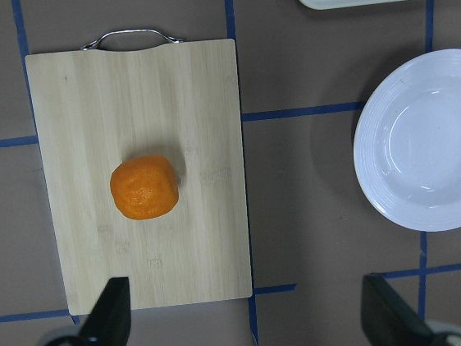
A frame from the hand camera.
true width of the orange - 7 centimeters
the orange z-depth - 40 centimeters
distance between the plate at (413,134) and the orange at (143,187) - 34 centimeters
